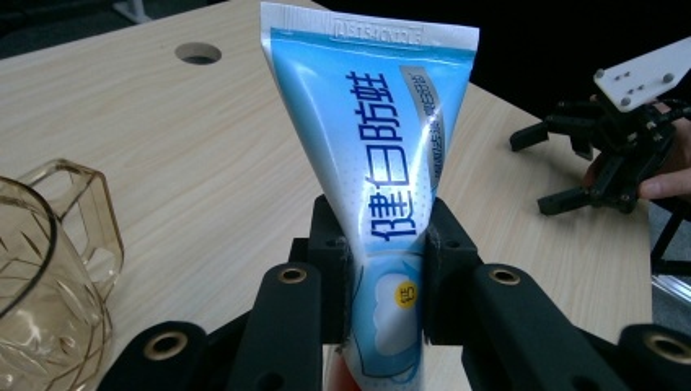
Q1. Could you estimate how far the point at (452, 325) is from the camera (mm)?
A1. 80 millimetres

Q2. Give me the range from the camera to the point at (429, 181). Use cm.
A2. 8.7 centimetres

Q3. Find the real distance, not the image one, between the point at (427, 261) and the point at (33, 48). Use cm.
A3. 186.9 centimetres

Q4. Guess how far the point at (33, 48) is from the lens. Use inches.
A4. 53.6 inches

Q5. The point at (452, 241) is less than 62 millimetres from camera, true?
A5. No

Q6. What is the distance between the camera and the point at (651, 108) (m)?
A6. 0.298 metres

